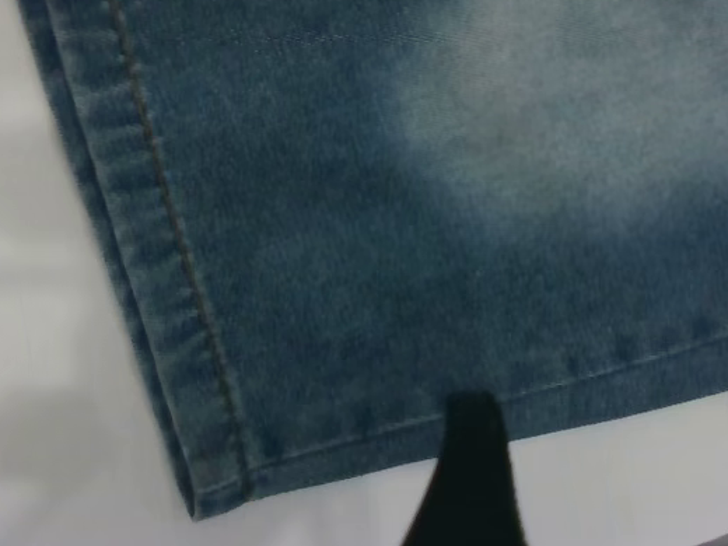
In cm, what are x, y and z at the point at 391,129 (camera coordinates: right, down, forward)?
(0.7, -3.6, 21.5)

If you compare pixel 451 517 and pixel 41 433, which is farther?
pixel 41 433

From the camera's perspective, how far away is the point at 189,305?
20.8cm

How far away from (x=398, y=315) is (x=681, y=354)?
7.8cm

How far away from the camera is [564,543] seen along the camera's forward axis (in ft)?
0.76

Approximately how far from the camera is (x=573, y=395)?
226 mm

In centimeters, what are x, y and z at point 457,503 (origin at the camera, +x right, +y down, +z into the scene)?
(1.0, 2.5, 9.5)

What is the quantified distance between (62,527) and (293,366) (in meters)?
0.07

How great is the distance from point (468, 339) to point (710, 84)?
94 mm

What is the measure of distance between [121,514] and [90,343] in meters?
0.04

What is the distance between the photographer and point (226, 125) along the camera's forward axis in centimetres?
20.9

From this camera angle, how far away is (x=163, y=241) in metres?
0.21

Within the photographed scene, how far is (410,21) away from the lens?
0.703 ft

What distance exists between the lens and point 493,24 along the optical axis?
217 millimetres

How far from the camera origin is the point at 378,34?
0.21m

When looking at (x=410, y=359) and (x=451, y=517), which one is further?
(x=410, y=359)

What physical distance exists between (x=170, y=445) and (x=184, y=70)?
9.1 centimetres

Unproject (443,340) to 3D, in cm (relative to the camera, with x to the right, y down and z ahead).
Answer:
(2.0, 1.7, 21.8)

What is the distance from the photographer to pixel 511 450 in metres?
0.23

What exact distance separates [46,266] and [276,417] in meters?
0.07

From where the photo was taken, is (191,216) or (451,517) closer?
(451,517)
